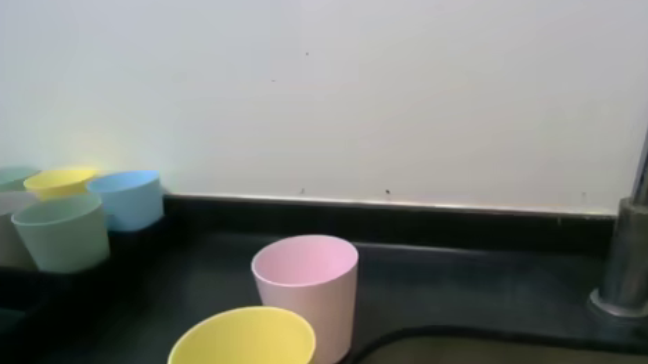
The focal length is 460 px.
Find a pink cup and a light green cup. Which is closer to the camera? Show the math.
Pink cup: at (305, 267), depth ≈ 35.7 cm
Light green cup: at (61, 223), depth ≈ 40.2 cm
Depths: 35.7 < 40.2
Answer: pink cup
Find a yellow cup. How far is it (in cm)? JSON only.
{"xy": [240, 360], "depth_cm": 27.7}
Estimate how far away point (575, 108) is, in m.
0.43
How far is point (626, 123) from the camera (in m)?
0.43
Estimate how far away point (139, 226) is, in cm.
49.2
